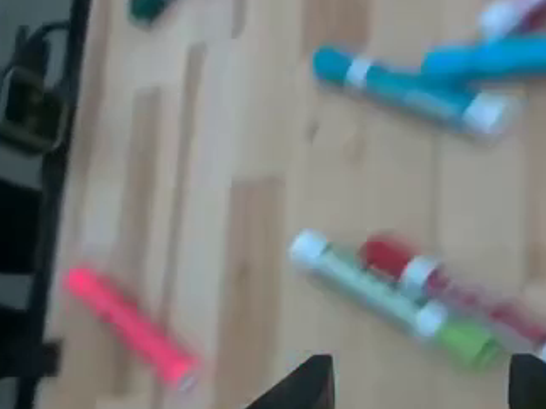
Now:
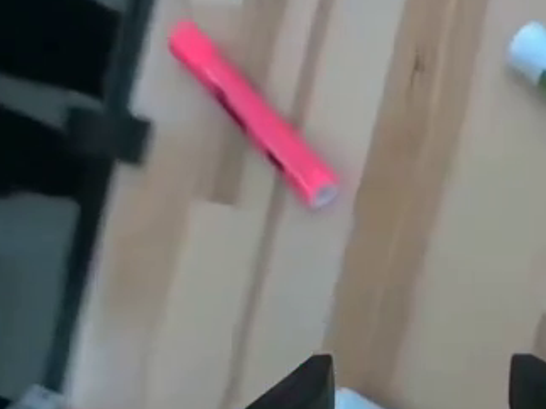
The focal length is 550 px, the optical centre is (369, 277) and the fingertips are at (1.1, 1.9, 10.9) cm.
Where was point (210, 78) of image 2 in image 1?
[98, 304]
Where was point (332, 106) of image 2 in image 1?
[186, 312]
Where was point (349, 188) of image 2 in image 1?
[208, 372]
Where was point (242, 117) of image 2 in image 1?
[124, 329]
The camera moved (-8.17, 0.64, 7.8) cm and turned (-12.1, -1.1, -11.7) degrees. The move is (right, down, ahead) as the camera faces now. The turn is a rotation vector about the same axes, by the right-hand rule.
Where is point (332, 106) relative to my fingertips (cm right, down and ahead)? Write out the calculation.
In image 1: (186, 312)
Lens distortion: small
With the camera's turn undone = (186, 312) rotated by (12.1, 1.1, 11.7) degrees = (203, 159)
Parallax in x = 203 - 332 = -129 px
Pixels from centre = 203 - 369 = -166 px
Depth = (focal length * move right - pixels from centre * move ahead) / parallax = (550 * (-8.17) - (-166) * 7.8) / (-129) = (-4493.5 - (-1294.8)) / (-129) = -3198.7 / (-129) = 24.8 cm
Right of the camera = (x - centre x) * depth / focal length = (332 - 369) * 24.8 / 550 = -1.7 cm
Down from the camera = (y - centre y) * depth / focal length = (106 - 277) * 24.8 / 550 = -7.7 cm
From the fingertips = (right, down, depth) - fingertips = (-1.7, -7.7, 24.8) - (1.1, 1.9, 10.9) = (-2.8, -9.6, 13.9) cm
Between the fingers? no
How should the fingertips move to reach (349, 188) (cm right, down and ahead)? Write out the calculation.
In image 1: (208, 372)
Lens distortion: small
With the camera's turn undone = (208, 372) rotated by (12.1, 1.1, 11.7) degrees = (217, 223)
Parallax in x = 217 - 349 = -132 px
Pixels from centre = 217 - 369 = -152 px
Depth = (focal length * move right - pixels from centre * move ahead) / parallax = (550 * (-8.17) - (-152) * 7.8) / (-132) = (-4493.5 - (-1185.6)) / (-132) = -3307.9 / (-132) = 25.1 cm
Right of the camera = (x - centre x) * depth / focal length = (349 - 369) * 25.1 / 550 = -0.9 cm
Down from the camera = (y - centre y) * depth / focal length = (188 - 277) * 25.1 / 550 = -4.1 cm
From the fingertips = (right, down, depth) - fingertips = (-0.9, -4.1, 25.1) - (1.1, 1.9, 10.9) = (-2.0, -6.0, 14.2) cm
Between the fingers? no
